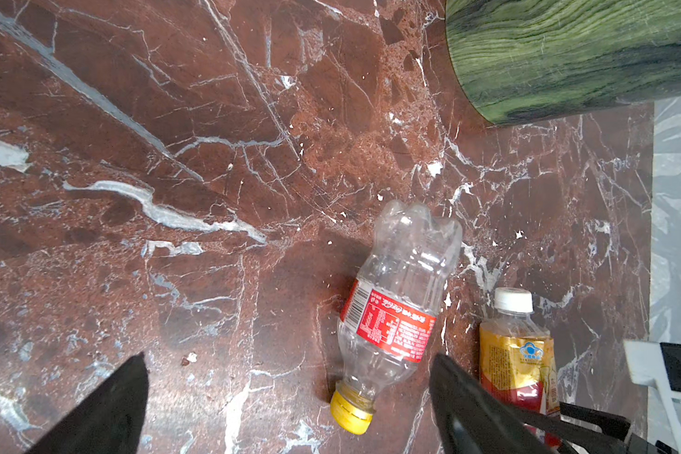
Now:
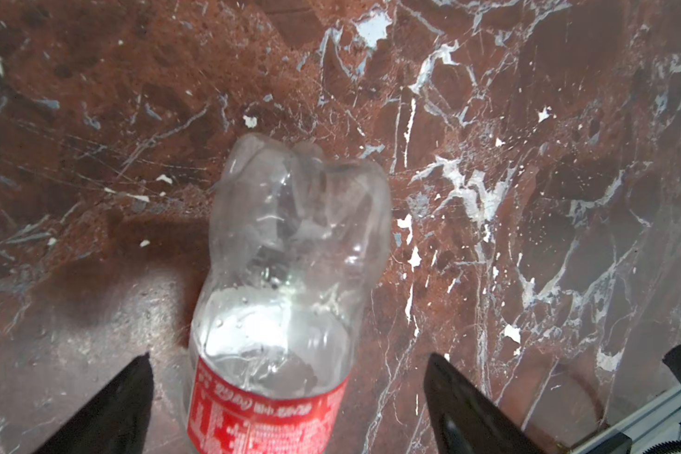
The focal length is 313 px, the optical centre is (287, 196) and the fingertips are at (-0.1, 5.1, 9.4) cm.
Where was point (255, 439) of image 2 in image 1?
[400, 330]
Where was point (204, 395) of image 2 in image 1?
[374, 307]
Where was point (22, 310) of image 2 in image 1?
[280, 258]
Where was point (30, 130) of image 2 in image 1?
[304, 179]
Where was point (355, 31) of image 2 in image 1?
[426, 167]
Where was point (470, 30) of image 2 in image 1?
[478, 179]
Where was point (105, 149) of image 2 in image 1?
[326, 194]
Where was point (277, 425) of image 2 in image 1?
[410, 324]
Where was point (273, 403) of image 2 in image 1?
[411, 311]
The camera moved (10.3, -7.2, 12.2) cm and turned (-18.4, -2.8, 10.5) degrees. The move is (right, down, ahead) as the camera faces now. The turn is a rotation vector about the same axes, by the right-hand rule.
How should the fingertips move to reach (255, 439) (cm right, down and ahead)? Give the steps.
In image 1: (400, 330)
Lens distortion: small
With the camera's turn undone = (400, 330) rotated by (18.4, 2.8, -10.5) degrees = (422, 202)
Disparity in y = 202 − 439 = -237 px
Pixels from centre = 202 − 196 = 6 px
Depth = (focal length × move down − pixels from centre × move ahead) / disparity = (313 × (-7.2) − 6 × 12.2) / (-237) = (-2253.6 − 73.2) / (-237) = -2326.8 / (-237) = 9.8 cm
Right of the camera ≈ -1.0 cm
Down from the camera ≈ 7.1 cm
Offset = (right, down, depth) − fingertips = (-1.0, 7.1, 9.8) − (-0.1, 5.1, 9.4) = (-0.9, 2.0, 0.4) cm
Is that point where the fingertips would close? no
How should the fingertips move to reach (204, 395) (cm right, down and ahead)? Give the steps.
In image 1: (374, 307)
Lens distortion: small
With the camera's turn undone = (374, 307) rotated by (18.4, 2.8, -10.5) degrees = (395, 185)
Disparity in y = 185 − 395 = -210 px
Pixels from centre = 185 − 196 = -11 px
Depth = (focal length × move down − pixels from centre × move ahead) / disparity = (313 × (-7.2) − (-11) × 12.2) / (-210) = (-2253.6 − (-134.2)) / (-210) = -2119.4 / (-210) = 10.1 cm
Right of the camera ≈ -2.7 cm
Down from the camera ≈ 6.0 cm
Offset = (right, down, depth) − fingertips = (-2.7, 6.0, 10.1) − (-0.1, 5.1, 9.4) = (-2.6, 0.9, 0.7) cm
Is that point where the fingertips would close? maybe
